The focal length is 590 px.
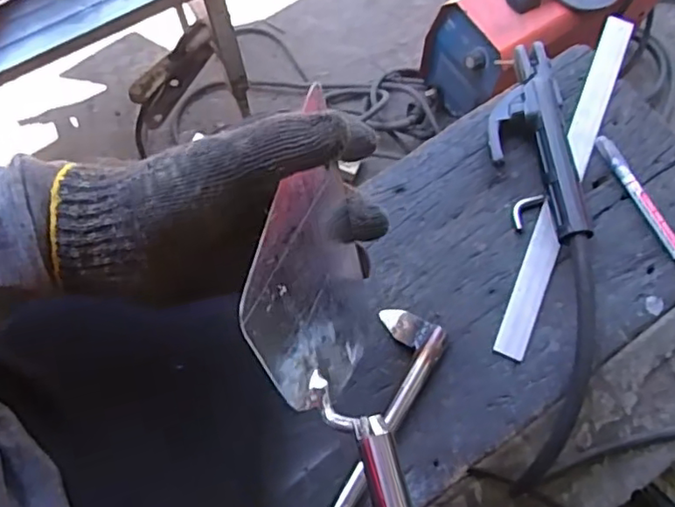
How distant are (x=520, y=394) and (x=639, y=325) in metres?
0.12

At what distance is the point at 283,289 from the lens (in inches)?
11.71

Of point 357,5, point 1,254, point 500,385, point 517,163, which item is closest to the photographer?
point 1,254

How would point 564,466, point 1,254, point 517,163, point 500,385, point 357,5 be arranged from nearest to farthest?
point 1,254 → point 500,385 → point 517,163 → point 564,466 → point 357,5

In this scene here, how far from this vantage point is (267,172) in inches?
11.15

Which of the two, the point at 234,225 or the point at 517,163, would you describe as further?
the point at 517,163

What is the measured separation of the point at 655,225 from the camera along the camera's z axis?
52.4cm

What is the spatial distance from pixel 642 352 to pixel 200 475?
0.65 m

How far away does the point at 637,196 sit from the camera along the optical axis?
528 millimetres

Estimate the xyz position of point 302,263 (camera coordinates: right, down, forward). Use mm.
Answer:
(-18, 5, 314)

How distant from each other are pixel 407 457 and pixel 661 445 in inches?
18.72

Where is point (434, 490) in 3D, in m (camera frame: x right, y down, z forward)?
(0.076, 0.188, 0.469)

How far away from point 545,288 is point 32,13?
55.9 cm

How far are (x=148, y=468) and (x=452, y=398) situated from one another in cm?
24.2

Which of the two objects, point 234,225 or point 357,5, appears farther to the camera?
point 357,5

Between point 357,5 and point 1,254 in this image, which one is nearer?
point 1,254

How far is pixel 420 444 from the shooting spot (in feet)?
1.57

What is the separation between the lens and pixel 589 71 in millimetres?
571

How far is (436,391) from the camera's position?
1.613 ft

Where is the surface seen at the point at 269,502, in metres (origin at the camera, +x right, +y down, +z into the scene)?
(-0.053, 0.193, 0.460)

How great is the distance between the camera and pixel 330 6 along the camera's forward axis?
3.406 ft

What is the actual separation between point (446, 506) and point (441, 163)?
1.480 feet

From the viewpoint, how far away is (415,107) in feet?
3.09
